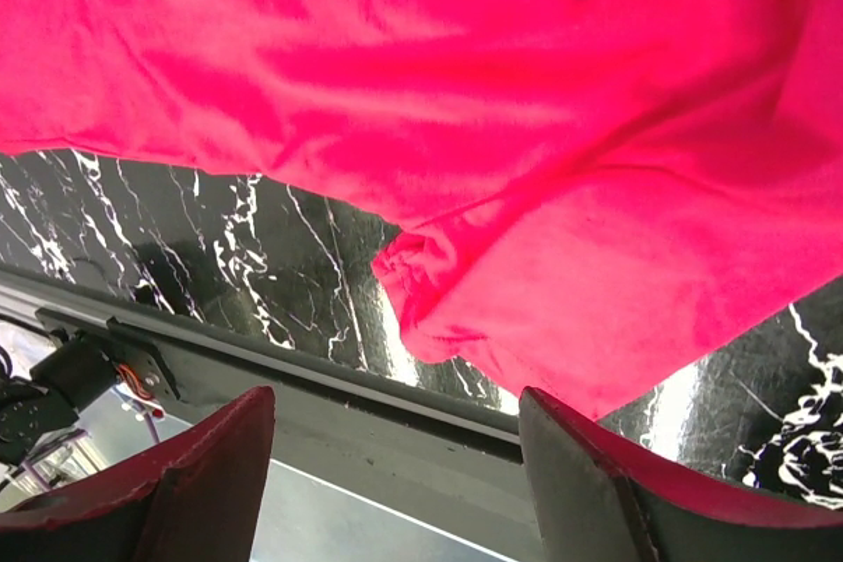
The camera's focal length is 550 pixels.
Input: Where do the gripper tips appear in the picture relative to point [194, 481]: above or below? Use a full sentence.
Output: The gripper tips appear above point [194, 481] in the picture.
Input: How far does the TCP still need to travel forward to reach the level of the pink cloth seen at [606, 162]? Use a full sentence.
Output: In the pointing direction, the distance still to close between the jaws and the pink cloth seen at [606, 162] is 8.2 cm.
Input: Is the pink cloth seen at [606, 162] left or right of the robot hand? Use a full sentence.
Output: Compared with the jaws, the pink cloth seen at [606, 162] is off to the right.
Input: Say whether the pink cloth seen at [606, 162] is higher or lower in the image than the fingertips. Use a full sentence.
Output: The pink cloth seen at [606, 162] is higher in the image.
